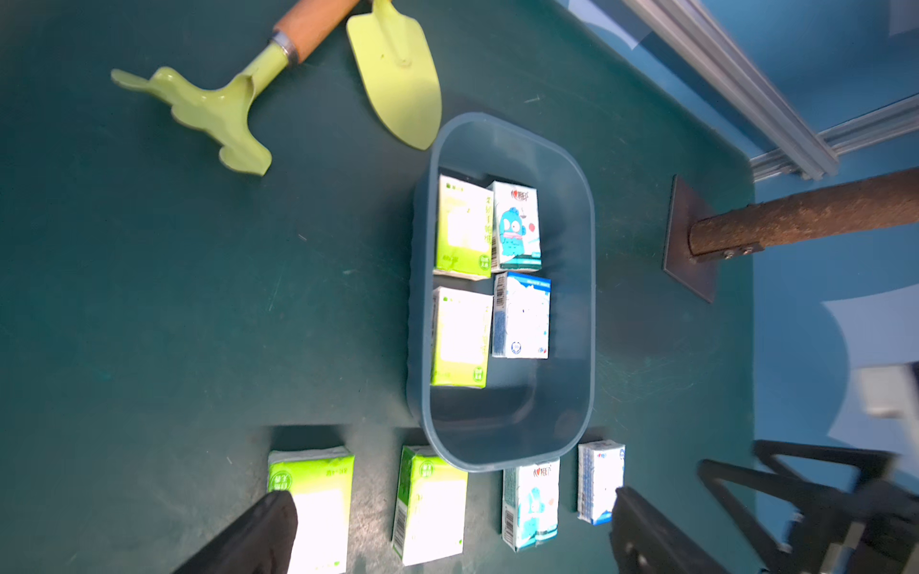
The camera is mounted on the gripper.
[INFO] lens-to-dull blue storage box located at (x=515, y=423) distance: 297 millimetres
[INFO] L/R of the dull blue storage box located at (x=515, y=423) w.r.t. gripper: right
